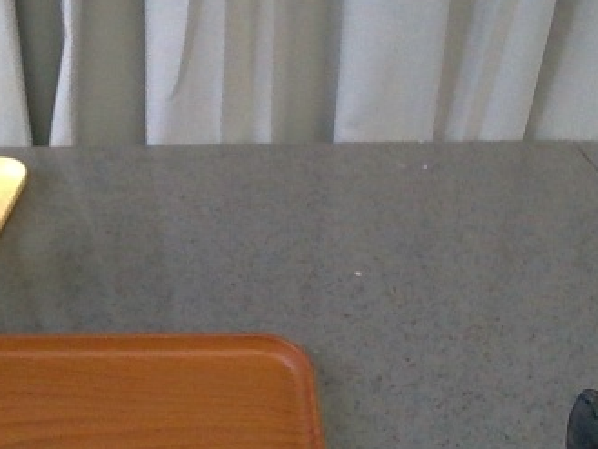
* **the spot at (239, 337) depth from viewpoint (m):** 0.455
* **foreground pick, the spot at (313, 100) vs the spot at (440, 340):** spot at (440, 340)
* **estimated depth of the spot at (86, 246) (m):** 0.555
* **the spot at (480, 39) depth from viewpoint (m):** 0.665
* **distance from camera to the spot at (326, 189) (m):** 0.650
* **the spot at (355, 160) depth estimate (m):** 0.696
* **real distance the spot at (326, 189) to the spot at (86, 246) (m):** 0.217
